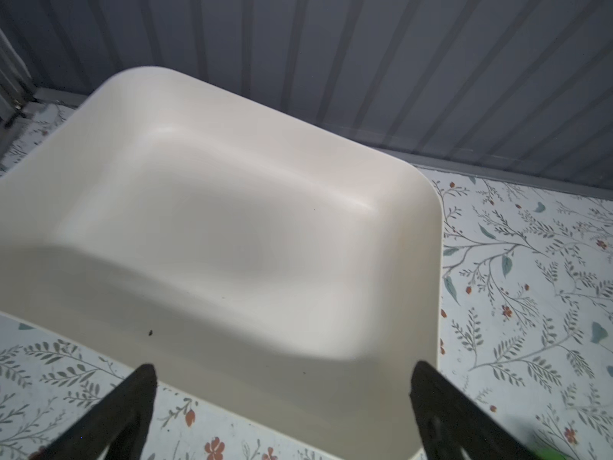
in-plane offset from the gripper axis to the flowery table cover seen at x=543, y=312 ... 31 cm right, 13 cm down
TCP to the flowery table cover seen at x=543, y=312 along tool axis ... 17 cm
